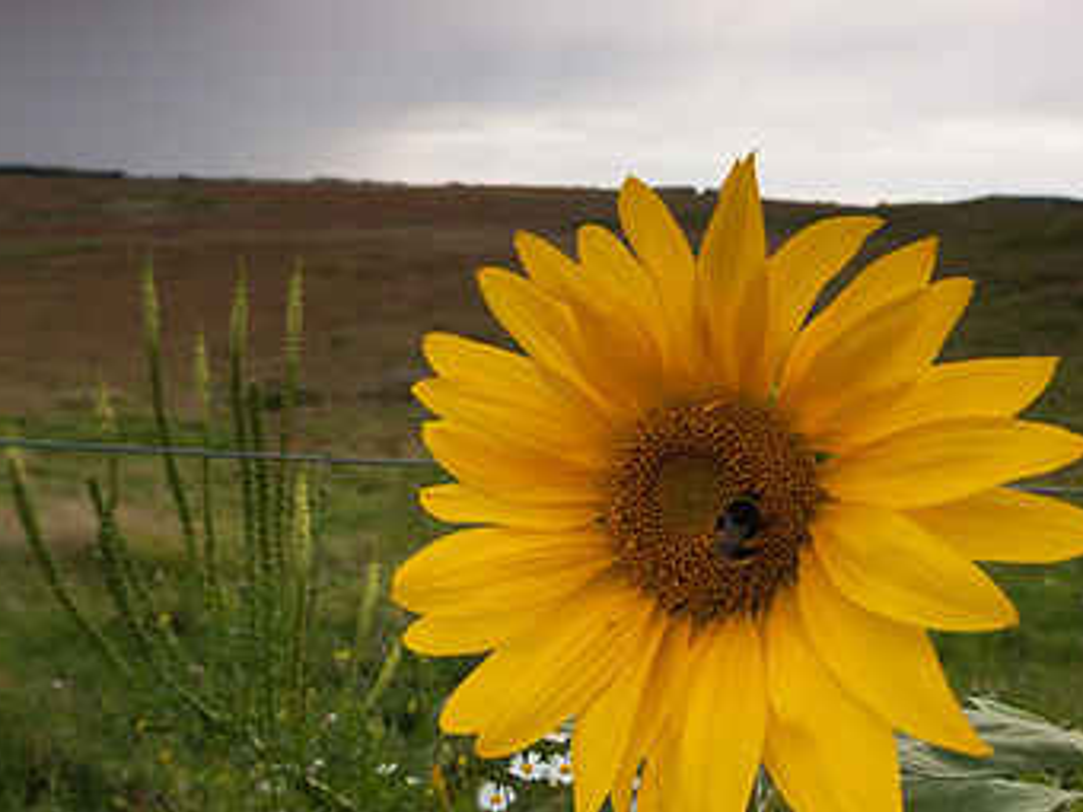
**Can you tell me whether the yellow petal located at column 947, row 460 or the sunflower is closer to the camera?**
the yellow petal

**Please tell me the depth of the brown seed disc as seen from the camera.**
roughly 0.497 m

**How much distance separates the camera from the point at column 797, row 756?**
roughly 0.423 m

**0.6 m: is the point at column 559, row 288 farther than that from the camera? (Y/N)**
N

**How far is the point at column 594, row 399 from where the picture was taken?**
roughly 0.481 m

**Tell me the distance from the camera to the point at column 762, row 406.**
roughly 0.469 m

